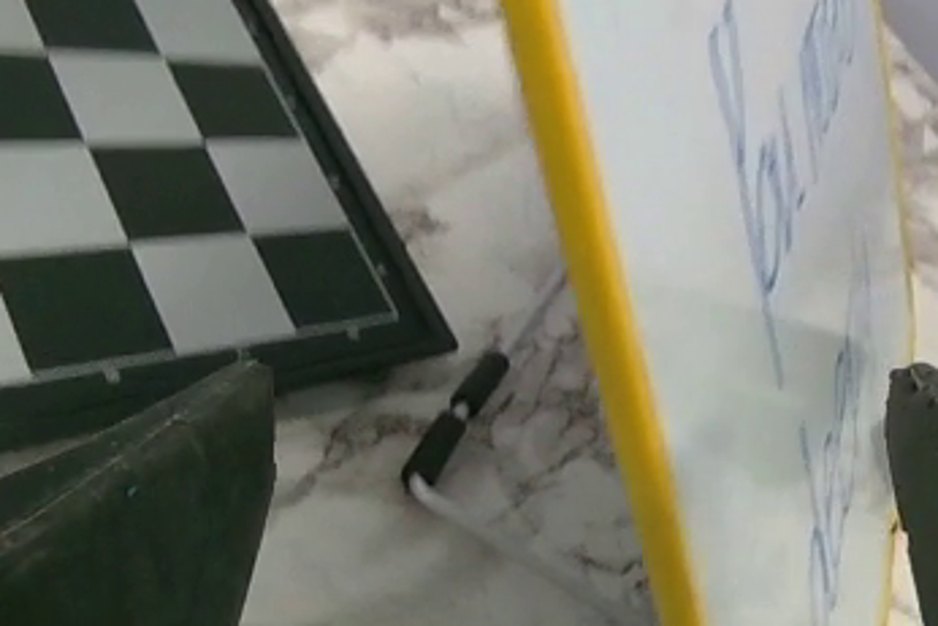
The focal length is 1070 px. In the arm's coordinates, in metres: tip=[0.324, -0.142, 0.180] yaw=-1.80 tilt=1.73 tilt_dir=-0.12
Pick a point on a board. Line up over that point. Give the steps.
Board: pixel (58, 177)
Going straight down, the gripper lands at: (582, 393)
Error right in the picture ≈ -0.098 m
Error up in the picture ≈ 0.132 m
Picture right, in the arm's axes = (cos(yaw), sin(yaw)) = (cos(-1.80), sin(-1.80)) = (-0.227, -0.974)
Picture up, in the arm's axes = (-sin(yaw), cos(yaw)) = (0.974, -0.227)
Move = error right × picture right + error up × picture up = -0.098 × (-0.227, -0.974) + 0.132 × (0.974, -0.227) = (0.151, 0.065) m
Target = tip + move = (0.324, -0.142) + (0.151, 0.065) = (0.475, -0.077) m
Distance to move = √(0.151² + 0.065²) = 0.164 m
Lined up before the move (within 0.02 m)? 0.164 ≥ 0.02, so no
